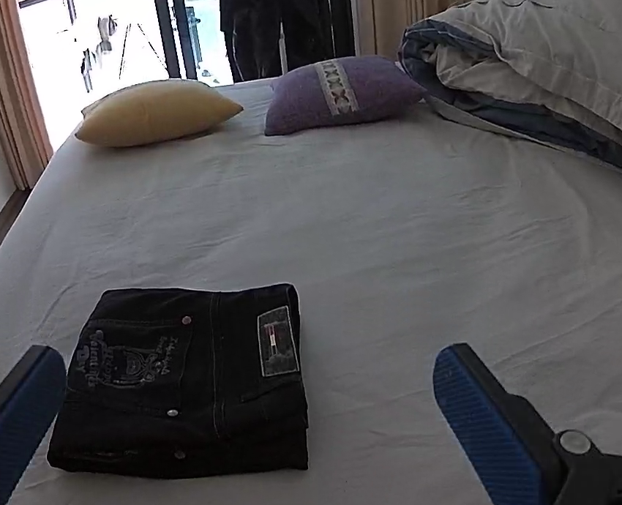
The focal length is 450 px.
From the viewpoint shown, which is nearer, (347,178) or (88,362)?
(88,362)

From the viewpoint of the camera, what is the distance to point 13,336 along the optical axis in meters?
0.49

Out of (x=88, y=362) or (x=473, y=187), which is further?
(x=473, y=187)

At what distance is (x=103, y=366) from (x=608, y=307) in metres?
0.63

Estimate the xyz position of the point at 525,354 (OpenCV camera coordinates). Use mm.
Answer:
(247, 119, 464)

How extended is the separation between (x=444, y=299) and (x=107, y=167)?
800 mm

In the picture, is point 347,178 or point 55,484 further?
point 347,178

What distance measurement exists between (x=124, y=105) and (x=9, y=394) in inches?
43.05

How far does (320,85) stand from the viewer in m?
1.12

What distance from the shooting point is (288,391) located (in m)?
0.39

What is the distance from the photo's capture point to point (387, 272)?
1.976ft

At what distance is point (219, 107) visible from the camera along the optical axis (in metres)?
1.09

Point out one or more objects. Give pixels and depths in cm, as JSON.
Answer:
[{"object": "bundled duvet", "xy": [599, 75], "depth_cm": 76.3}]

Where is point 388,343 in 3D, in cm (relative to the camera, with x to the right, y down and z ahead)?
(8.8, 10.2, 49.3)

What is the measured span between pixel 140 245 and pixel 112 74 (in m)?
3.09

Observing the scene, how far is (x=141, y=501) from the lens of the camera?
12.96 inches

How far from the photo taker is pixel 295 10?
2.20m

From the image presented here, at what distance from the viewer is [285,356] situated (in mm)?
424
